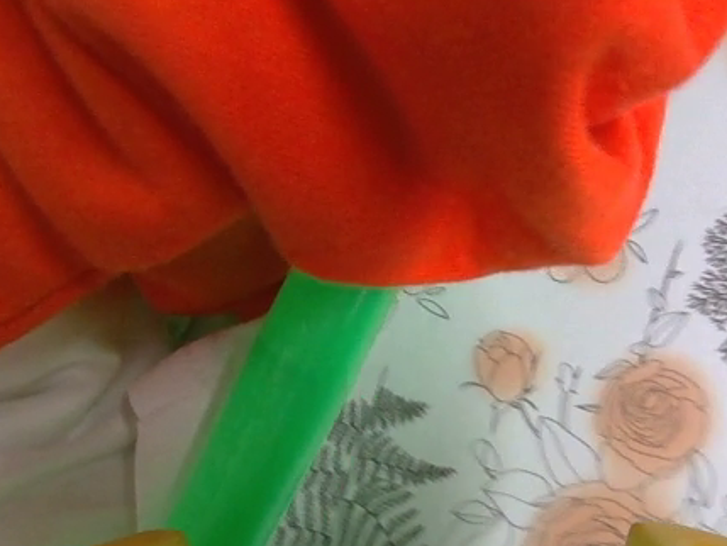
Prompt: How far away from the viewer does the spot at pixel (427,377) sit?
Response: 0.187m.

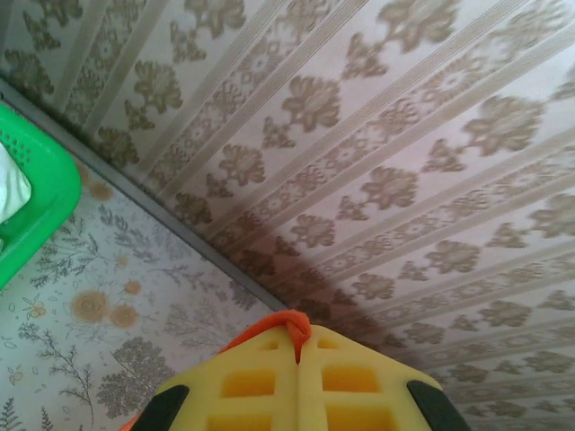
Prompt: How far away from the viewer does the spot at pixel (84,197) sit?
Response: 0.470m.

